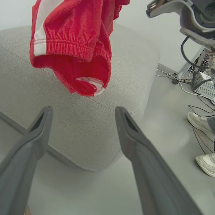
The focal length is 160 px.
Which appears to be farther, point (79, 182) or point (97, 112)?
point (79, 182)

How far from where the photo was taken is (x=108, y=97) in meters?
0.366

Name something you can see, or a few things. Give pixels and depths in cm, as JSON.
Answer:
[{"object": "seat", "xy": [65, 120], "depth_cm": 36.8}]

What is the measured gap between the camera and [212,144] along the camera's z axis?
0.992 meters

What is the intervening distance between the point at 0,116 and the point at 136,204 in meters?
0.556

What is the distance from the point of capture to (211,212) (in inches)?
24.96

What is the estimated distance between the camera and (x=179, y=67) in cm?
151.7

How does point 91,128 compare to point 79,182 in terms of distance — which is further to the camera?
point 79,182

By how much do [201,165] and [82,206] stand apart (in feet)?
1.928

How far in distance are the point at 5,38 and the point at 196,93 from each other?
1.573 m

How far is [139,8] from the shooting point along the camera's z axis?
4.132 ft

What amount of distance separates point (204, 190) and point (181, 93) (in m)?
0.881

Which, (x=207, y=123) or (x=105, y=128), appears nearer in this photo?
(x=105, y=128)

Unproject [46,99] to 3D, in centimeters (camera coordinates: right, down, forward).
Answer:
(-14.8, -1.8, 36.3)

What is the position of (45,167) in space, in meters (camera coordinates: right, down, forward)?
(-0.194, 0.191, 0.473)

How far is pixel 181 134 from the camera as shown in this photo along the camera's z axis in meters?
0.943

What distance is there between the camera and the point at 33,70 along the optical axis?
1.175 feet

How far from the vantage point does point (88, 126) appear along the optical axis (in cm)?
36.0
